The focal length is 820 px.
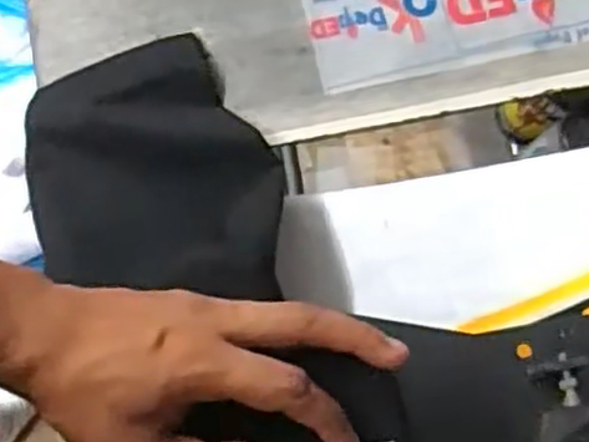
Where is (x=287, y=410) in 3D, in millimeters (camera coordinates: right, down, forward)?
(-3, 84, 358)

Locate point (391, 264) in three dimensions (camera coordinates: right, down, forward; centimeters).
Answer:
(6.4, 2.9, 53.3)

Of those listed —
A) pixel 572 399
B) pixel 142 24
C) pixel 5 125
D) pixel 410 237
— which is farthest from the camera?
pixel 5 125

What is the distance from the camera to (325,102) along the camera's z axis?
576 millimetres

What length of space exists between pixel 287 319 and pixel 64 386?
103mm

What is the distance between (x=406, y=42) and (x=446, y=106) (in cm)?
5.6

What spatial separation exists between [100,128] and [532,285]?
30.2 centimetres

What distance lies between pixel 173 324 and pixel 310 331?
63 mm

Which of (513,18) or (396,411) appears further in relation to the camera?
(513,18)

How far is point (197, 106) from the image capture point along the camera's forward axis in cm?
56.6

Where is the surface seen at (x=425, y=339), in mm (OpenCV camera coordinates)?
(80, 72, 494)

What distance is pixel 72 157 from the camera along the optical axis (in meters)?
0.550

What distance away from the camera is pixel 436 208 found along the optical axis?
1.792 feet

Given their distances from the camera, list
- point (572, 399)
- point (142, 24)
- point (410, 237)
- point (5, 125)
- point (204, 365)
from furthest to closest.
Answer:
point (5, 125)
point (142, 24)
point (410, 237)
point (572, 399)
point (204, 365)

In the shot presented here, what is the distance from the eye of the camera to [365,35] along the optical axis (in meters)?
0.589

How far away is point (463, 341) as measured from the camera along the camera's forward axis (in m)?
0.496

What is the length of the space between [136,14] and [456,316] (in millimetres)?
311

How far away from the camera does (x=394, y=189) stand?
1.810 ft

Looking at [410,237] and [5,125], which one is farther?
[5,125]

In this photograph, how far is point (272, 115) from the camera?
573 millimetres

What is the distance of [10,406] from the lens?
117.5 centimetres

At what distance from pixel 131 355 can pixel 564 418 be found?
26.8 cm
